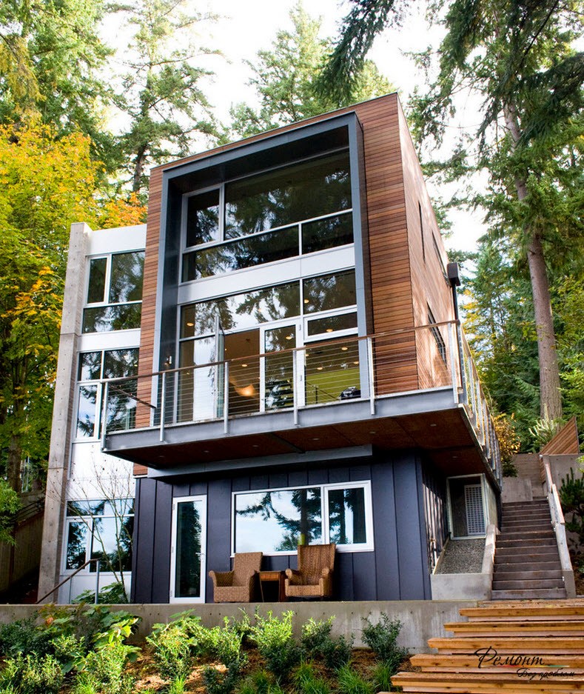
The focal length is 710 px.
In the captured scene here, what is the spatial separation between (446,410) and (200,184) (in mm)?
7739

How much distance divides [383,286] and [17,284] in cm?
1283

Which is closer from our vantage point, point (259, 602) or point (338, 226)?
point (259, 602)

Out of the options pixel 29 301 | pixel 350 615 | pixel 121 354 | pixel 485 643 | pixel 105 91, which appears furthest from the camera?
pixel 105 91

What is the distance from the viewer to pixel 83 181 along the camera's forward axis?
2295 cm

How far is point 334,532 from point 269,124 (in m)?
21.8

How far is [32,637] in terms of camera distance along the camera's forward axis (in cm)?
955

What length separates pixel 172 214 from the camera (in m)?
14.8

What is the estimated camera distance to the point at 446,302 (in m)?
19.6

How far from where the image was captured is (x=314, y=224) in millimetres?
13625

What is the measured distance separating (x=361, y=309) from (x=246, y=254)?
10.6 feet

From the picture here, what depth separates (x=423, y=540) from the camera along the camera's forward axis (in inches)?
435

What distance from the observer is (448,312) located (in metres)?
19.3

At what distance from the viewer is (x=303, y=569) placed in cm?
1161

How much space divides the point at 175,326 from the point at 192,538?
4.12 meters

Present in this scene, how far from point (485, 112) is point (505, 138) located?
30.8 ft

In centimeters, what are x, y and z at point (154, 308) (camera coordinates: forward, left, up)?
(1438, 277, 78)

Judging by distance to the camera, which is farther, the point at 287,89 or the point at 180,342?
the point at 287,89

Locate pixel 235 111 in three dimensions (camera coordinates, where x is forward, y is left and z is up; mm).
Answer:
(30016, 2365, 9894)

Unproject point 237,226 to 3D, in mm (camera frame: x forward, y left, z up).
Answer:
(14508, 1098, 2451)

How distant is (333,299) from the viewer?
42.3 feet

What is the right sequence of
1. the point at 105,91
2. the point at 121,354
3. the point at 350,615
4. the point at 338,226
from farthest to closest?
the point at 105,91 → the point at 121,354 → the point at 338,226 → the point at 350,615

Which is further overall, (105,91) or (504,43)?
(105,91)
